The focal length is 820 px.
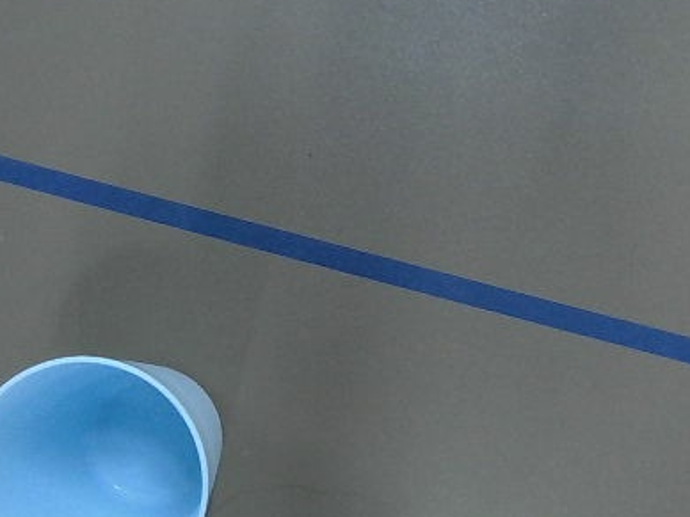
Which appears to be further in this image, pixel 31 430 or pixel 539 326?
pixel 539 326

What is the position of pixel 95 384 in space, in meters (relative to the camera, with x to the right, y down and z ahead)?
(-0.095, 0.048, 0.307)

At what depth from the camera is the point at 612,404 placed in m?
0.32

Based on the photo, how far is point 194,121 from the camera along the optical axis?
32.9 cm

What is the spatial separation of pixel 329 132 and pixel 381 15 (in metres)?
0.05

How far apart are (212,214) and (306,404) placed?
3.33 inches

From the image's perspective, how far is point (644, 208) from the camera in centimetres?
32.4

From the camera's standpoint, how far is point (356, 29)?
1.080 ft

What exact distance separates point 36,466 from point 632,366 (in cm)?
22.7

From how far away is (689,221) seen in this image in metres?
0.32

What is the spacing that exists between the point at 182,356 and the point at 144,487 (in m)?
0.05

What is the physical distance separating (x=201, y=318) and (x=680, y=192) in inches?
7.64

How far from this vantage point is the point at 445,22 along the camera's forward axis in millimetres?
328

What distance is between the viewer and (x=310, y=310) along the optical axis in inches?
12.80

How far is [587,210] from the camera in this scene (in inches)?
12.76

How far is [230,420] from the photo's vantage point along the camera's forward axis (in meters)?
0.32

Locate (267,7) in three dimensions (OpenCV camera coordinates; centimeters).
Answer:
(-3.1, -10.0, 33.0)

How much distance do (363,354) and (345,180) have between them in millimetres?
70

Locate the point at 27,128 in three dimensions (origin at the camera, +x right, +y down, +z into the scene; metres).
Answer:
(-0.128, -0.053, 0.331)

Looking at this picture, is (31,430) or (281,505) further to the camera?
(281,505)
